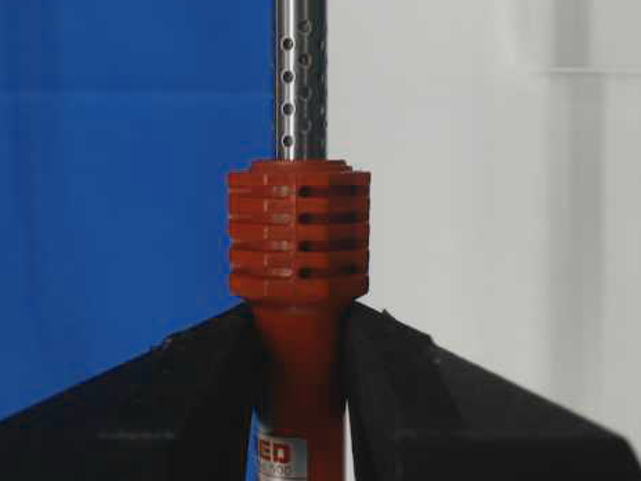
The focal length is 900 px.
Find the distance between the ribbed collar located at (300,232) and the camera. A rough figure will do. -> about 147 mm
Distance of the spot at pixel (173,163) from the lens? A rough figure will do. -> about 328 mm
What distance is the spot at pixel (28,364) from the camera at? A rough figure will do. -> about 325 mm
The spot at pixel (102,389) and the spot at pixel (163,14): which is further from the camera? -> the spot at pixel (163,14)
